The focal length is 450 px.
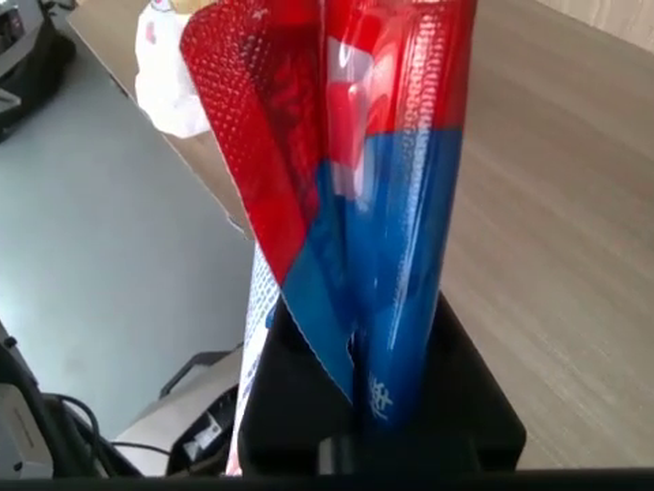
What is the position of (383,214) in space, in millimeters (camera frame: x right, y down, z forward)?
(8, -5, 66)

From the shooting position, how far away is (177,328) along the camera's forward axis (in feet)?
4.175

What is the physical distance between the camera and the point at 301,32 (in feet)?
0.209

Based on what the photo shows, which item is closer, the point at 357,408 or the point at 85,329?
the point at 357,408

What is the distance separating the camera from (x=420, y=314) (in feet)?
0.226

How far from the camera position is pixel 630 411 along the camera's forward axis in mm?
365

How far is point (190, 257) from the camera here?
4.484ft

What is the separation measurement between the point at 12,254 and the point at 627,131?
1.785 metres

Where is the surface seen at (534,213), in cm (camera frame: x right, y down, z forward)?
(20.9, -3.2, 45.5)

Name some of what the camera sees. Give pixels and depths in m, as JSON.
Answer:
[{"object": "pouch", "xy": [364, 205], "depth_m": 0.068}]

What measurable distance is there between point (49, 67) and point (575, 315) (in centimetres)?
215.9

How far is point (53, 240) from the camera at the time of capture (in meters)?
1.513

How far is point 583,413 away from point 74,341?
1377 millimetres

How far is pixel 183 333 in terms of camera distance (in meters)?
1.262

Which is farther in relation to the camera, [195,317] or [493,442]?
[195,317]

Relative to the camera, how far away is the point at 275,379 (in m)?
0.080

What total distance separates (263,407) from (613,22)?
581 millimetres

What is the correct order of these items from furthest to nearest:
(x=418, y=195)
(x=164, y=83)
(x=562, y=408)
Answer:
(x=164, y=83) > (x=562, y=408) > (x=418, y=195)
